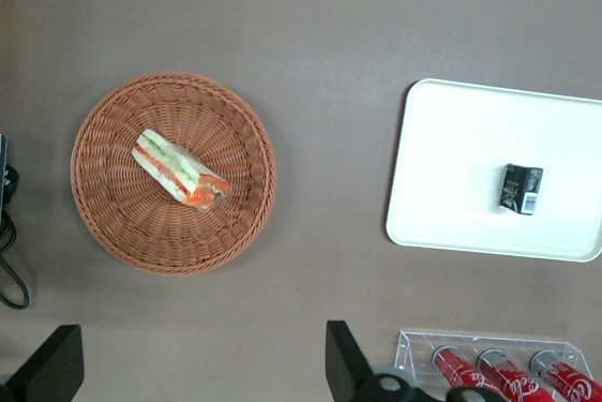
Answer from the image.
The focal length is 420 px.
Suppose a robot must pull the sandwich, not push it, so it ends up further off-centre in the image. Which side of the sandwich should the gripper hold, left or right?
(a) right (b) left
b
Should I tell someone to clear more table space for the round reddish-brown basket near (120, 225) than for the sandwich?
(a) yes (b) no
a
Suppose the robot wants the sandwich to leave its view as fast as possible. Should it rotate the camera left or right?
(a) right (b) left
a
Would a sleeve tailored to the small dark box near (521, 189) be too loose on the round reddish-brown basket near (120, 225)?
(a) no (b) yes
a
